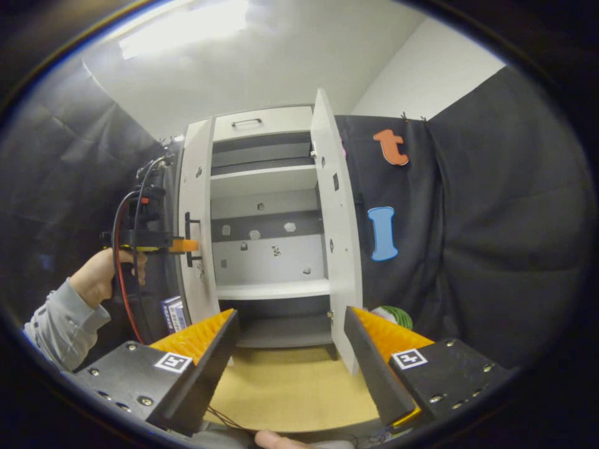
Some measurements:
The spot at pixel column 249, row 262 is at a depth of 79.6 cm.
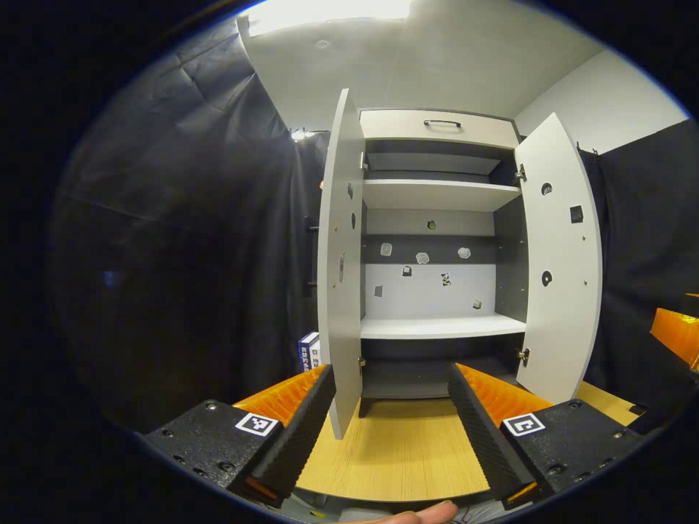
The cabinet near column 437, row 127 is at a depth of 51.4 cm.
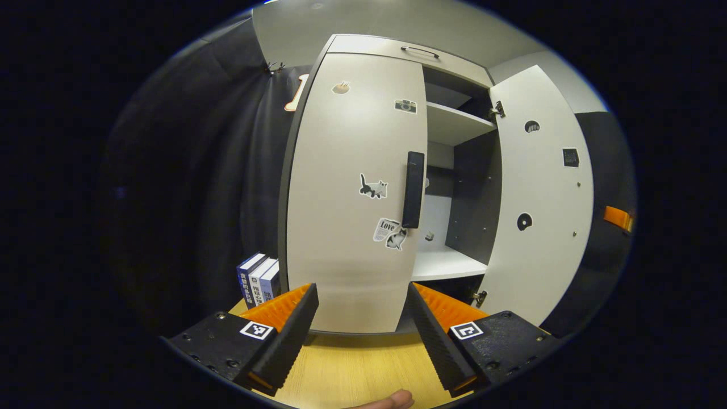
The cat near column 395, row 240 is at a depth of 31.5 cm.
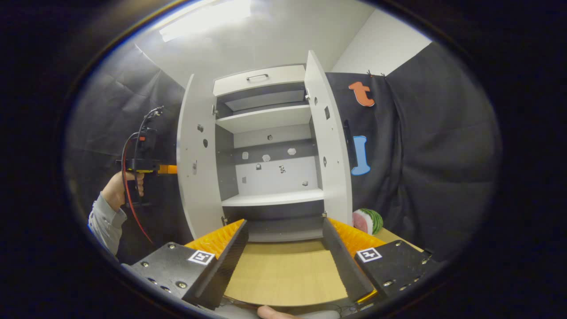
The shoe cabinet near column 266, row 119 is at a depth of 64.7 cm.
